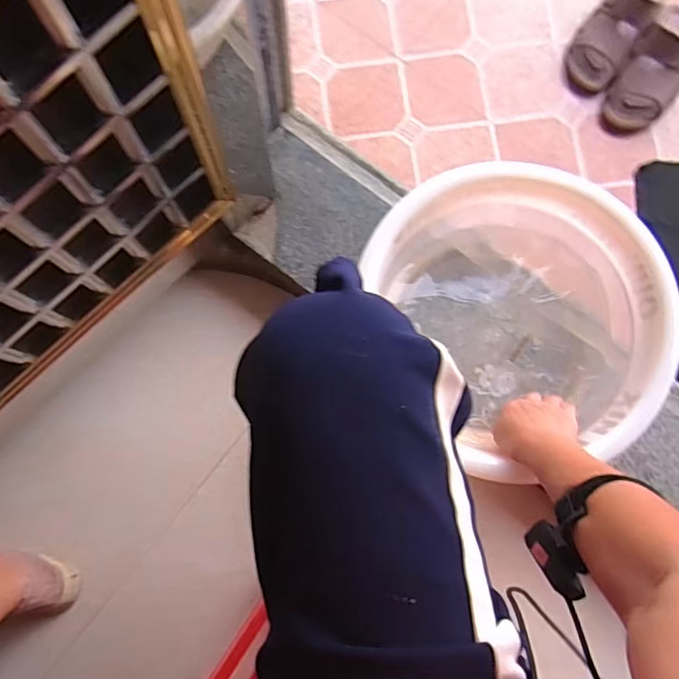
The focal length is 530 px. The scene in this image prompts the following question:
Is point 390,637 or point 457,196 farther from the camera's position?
point 457,196

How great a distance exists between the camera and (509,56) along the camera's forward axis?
0.999 m

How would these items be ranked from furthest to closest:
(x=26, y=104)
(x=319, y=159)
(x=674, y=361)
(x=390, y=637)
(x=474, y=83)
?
(x=474, y=83), (x=319, y=159), (x=674, y=361), (x=26, y=104), (x=390, y=637)

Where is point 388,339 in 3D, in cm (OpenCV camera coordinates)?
(3.0, 0.1, 33.1)

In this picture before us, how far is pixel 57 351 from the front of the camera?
0.658 m

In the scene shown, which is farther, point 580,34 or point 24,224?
point 580,34

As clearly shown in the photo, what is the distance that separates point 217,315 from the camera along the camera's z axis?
838 mm

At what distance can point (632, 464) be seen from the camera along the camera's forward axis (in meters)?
0.733

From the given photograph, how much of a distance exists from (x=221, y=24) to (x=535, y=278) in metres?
0.515

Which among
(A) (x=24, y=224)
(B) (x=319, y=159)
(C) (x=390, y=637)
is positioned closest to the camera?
(C) (x=390, y=637)

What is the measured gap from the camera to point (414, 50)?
0.992m

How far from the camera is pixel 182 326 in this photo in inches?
32.71

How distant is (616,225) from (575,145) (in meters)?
0.337

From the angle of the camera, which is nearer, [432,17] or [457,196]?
[457,196]

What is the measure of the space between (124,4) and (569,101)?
2.696 ft

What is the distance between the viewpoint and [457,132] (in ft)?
3.149

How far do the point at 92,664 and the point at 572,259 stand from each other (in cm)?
89.1

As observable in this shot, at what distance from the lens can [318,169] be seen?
81.2 centimetres

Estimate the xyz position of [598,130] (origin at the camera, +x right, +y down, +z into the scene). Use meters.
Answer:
(0.444, -0.354, 0.966)

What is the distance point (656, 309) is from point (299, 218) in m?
0.484

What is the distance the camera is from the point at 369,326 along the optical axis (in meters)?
0.331

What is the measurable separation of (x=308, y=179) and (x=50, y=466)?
608mm

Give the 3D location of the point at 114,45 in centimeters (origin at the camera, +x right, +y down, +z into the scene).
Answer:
(-17.7, -22.8, 42.9)
